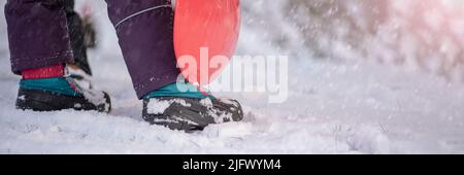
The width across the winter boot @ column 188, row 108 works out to 0.11 meters.
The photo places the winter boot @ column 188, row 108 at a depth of 1.57 meters.
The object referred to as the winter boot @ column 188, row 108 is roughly 0.22 meters long.
